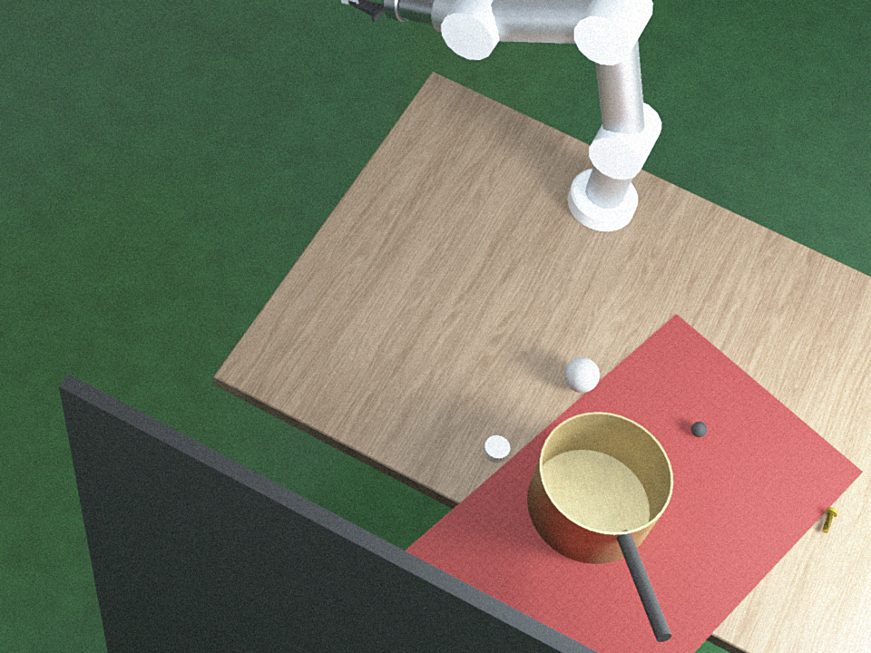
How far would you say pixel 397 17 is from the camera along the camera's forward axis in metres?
2.283

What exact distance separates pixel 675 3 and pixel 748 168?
0.582 meters

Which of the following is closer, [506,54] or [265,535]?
[265,535]

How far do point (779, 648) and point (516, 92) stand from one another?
186.8cm

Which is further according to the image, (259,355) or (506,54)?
(506,54)

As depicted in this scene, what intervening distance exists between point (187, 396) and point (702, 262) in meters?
1.153

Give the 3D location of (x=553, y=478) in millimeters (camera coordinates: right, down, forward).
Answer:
(183, 235, 2154)

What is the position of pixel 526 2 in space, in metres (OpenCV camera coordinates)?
(0.142, -0.504, 2.165)

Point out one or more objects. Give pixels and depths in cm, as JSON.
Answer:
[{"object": "cap", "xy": [496, 449], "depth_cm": 215.6}, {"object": "ball", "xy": [582, 375], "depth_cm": 220.6}]

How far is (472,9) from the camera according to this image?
2.168m

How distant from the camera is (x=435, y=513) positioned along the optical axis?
9.463 feet

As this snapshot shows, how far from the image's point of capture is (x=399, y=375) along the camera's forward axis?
7.296ft

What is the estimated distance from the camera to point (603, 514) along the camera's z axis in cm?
213.2

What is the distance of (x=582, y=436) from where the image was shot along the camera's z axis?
84.71 inches

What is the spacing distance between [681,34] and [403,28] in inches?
29.83

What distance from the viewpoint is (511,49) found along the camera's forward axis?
3634 mm

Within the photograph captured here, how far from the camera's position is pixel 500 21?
2176 mm

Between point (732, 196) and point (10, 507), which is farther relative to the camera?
point (732, 196)
